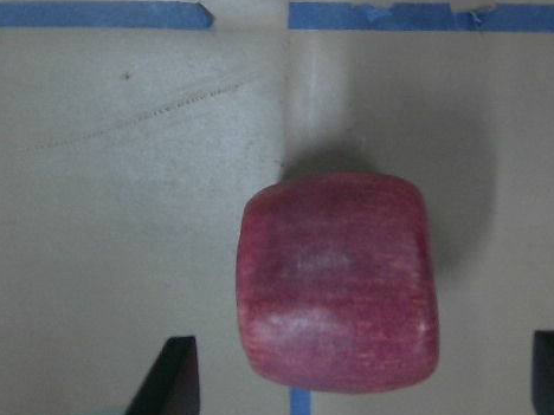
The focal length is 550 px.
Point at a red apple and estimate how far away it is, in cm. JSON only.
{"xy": [337, 300], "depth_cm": 16.3}
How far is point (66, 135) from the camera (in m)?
0.228
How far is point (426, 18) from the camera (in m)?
0.201
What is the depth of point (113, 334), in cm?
25.8
